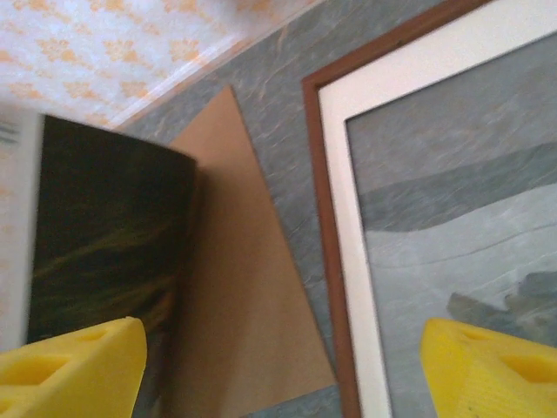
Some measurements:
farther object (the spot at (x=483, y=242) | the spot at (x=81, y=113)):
The spot at (x=81, y=113).
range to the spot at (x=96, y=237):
28.1 cm.
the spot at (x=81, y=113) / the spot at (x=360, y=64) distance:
56.6 cm.
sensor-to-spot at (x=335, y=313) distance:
31.1 cm.
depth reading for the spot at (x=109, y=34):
47.9 cm.
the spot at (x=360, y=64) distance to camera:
35.1 cm.
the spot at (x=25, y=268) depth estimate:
23.1 cm.
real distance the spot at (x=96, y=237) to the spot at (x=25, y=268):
5.7 cm.
